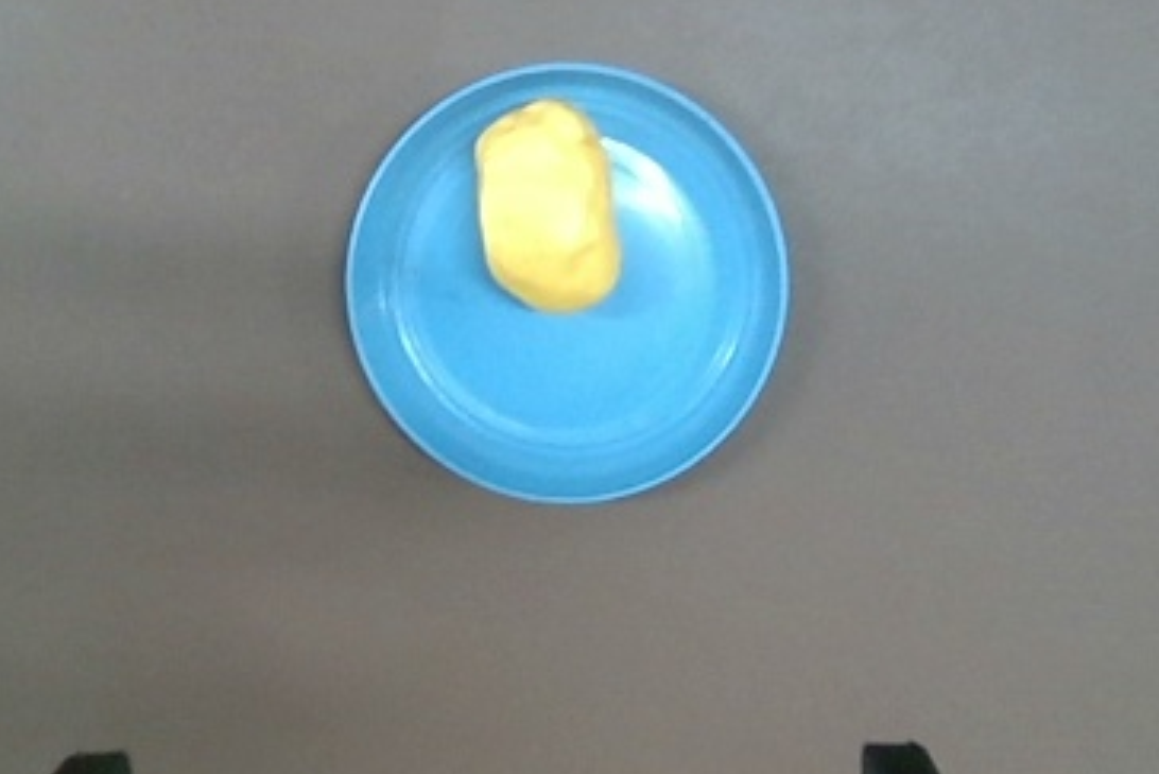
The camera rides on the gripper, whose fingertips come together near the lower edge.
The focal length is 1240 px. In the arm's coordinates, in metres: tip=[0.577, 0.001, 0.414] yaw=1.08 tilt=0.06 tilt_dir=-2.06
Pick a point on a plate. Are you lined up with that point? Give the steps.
Plate: at (597, 402)
Where the gripper would land: (606, 347)
Error right in the image ≈ -0.005 m
Error up in the image ≈ -0.025 m
Image right, in the arm's axes = (cos(yaw), sin(yaw)) = (cos(1.08), sin(1.08)) = (0.471, 0.882)
Image up, in the arm's axes = (-sin(yaw), cos(yaw)) = (-0.882, 0.471)
Move = error right · image right + error up · image up = -0.005 · (0.471, 0.882) + (-0.025) · (-0.882, 0.471) = (0.020, -0.016) m
Goal = tip + move = (0.577, 0.001) + (0.020, -0.016) = (0.597, -0.015) m
Distance to move = √(0.020² + (-0.016)²) = 0.026 m
Lined up (within 0.02 m)? 0.026 ≥ 0.02, so no
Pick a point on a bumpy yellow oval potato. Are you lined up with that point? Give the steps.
Bumpy yellow oval potato: at (549, 205)
Where the gripper would land: (606, 347)
Error right in the image ≈ -0.022 m
Error up in the image ≈ 0.067 m
Image right, in the arm's axes = (cos(yaw), sin(yaw)) = (cos(1.08), sin(1.08)) = (0.471, 0.882)
Image up, in the arm's axes = (-sin(yaw), cos(yaw)) = (-0.882, 0.471)
Move = error right · image right + error up · image up = -0.022 · (0.471, 0.882) + 0.067 · (-0.882, 0.471) = (-0.069, 0.012) m
Goal = tip + move = (0.577, 0.001) + (-0.069, 0.012) = (0.508, 0.013) m
Distance to move = √((-0.069)² + 0.012²) = 0.070 m
Lined up (within 0.02 m)? 0.070 ≥ 0.02, so no
